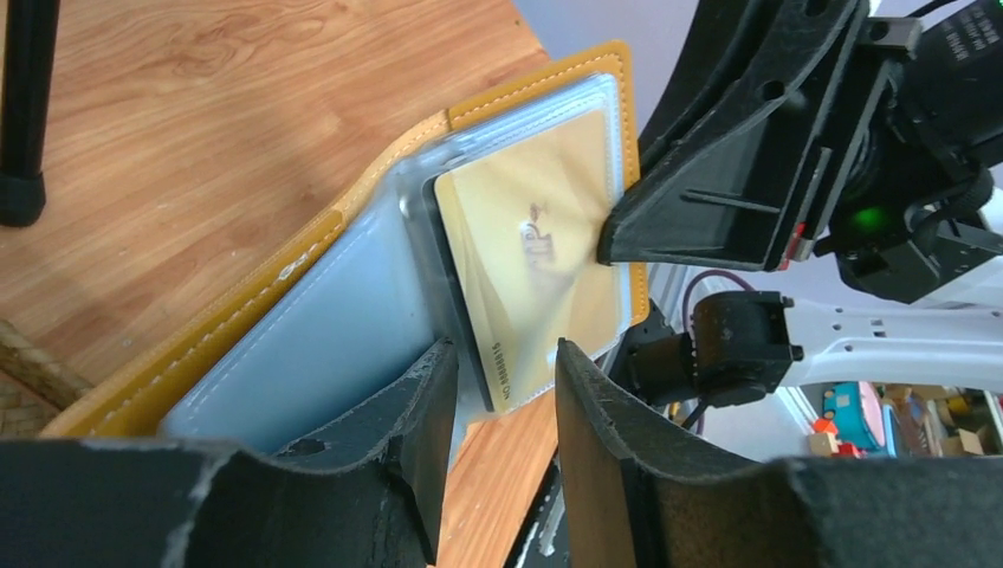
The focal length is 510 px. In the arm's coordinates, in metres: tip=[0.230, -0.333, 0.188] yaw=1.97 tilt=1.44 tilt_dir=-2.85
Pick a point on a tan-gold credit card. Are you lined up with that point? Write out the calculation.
Tan-gold credit card: at (537, 285)
Spot straight below the gripper: (506, 348)
Offset right in the picture ≈ -0.002 m
Offset up in the picture ≈ 0.014 m
Picture right, in the arm's axes = (cos(yaw), sin(yaw)) = (cos(1.97), sin(1.97)) = (-0.389, 0.921)
Picture up, in the arm's axes = (-sin(yaw), cos(yaw)) = (-0.921, -0.389)
Move = offset right × picture right + offset up × picture up = -0.002 × (-0.389, 0.921) + 0.014 × (-0.921, -0.389) = (-0.012, -0.007) m
New position = tip + move = (0.230, -0.333) + (-0.012, -0.007) = (0.218, -0.340) m
Length of the move = √((-0.012)² + (-0.007)²) = 0.014 m
Lined up (within 0.02 m)? 0.014 < 0.02, so yes
